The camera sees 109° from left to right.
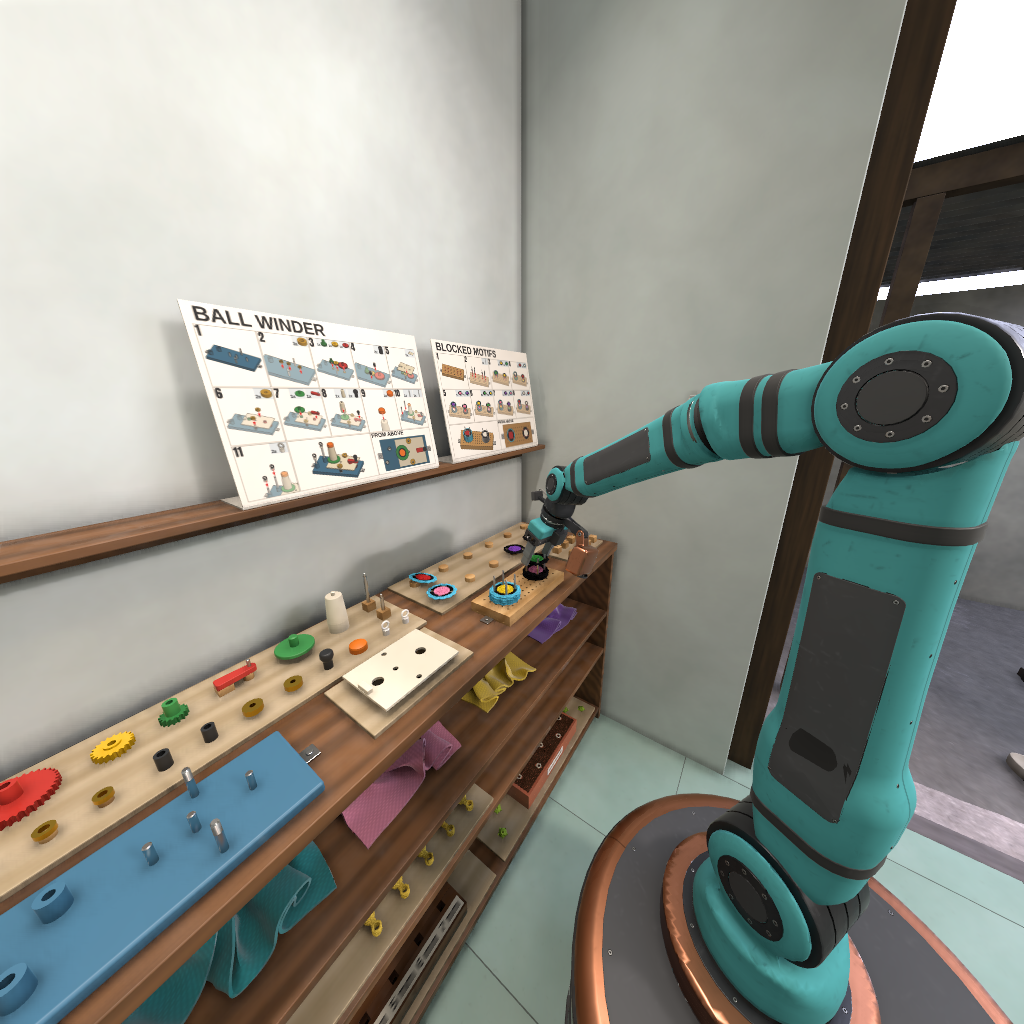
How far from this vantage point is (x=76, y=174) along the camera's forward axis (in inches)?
17.66

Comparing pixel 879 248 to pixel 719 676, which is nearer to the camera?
pixel 879 248

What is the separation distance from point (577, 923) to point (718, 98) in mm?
1658

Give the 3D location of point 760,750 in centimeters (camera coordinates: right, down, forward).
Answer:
(30.2, 29.0, 43.8)

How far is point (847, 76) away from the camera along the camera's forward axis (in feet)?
2.296

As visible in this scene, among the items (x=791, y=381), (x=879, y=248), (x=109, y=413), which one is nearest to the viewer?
(x=791, y=381)

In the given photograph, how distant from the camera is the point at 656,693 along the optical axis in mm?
1295

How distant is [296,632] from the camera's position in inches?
30.54

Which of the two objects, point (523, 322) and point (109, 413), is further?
point (523, 322)

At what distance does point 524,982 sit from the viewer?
0.798 metres

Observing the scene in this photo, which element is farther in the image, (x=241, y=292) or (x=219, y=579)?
(x=219, y=579)

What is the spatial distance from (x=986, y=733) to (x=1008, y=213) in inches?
81.37

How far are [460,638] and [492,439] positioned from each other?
1.872 feet

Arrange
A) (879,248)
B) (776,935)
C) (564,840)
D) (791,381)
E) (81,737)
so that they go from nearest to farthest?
(791,381), (776,935), (81,737), (879,248), (564,840)

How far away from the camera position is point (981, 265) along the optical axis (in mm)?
1953

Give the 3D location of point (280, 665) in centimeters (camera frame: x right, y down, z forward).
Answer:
(-42.6, 28.3, 66.3)

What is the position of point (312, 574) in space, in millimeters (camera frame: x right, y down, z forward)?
(-433, 136, 783)

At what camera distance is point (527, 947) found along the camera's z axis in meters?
0.849

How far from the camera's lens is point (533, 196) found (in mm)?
1099

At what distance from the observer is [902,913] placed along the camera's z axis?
580 mm

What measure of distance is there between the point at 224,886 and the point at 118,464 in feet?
1.805

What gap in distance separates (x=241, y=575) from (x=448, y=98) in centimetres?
116.8

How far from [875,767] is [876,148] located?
1151 millimetres
